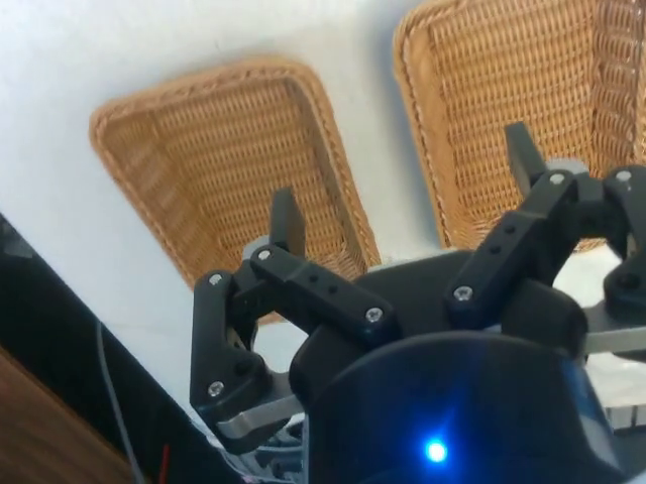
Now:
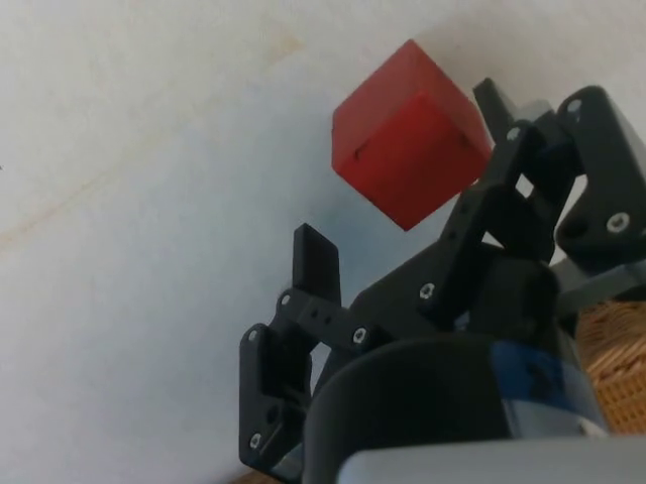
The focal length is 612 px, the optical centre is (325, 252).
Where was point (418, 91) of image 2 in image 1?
out of view
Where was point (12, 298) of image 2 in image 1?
out of view
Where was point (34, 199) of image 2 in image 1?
out of view
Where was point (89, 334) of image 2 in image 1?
out of view
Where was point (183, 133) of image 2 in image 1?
out of view
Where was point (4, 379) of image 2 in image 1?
out of view
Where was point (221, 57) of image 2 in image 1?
out of view
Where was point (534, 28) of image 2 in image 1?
out of view
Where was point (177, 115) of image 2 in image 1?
out of view
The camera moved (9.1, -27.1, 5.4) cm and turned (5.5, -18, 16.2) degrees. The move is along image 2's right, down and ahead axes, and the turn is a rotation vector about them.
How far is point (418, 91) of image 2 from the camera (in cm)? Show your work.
Same point in image 1: out of view, so can't triangulate
Estimated depth ~ 23.0 cm
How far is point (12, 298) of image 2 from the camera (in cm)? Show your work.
Same point in image 1: out of view, so can't triangulate
Estimated depth ~ 38.0 cm
